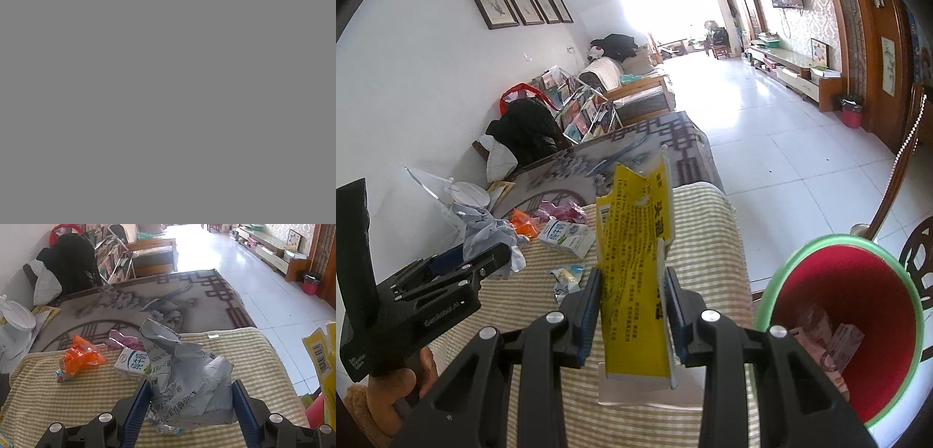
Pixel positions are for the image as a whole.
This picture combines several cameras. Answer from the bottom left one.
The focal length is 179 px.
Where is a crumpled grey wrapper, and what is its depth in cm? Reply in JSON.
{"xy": [191, 391], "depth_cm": 9.6}
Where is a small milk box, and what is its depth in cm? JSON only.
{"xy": [132, 362], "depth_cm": 32.9}
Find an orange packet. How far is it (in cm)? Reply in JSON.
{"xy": [81, 358], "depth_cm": 33.8}
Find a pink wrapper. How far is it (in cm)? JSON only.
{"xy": [123, 341], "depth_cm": 38.2}
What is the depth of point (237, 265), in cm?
254.8
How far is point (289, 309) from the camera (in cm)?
173.1
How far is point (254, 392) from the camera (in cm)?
31.7
